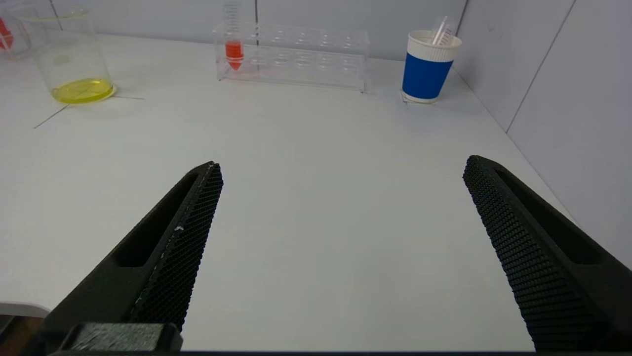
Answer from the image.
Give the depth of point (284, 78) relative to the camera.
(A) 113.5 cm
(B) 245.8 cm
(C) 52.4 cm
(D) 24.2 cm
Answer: (C)
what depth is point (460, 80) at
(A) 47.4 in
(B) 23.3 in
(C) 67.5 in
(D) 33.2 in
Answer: (B)
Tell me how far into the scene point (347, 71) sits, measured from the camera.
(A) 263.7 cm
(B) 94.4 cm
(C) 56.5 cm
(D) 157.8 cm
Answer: (C)
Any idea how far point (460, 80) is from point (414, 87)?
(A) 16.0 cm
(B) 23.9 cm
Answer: (A)
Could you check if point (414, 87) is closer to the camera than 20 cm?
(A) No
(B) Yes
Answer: (A)
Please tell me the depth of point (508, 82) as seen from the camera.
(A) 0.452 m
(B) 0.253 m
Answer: (A)
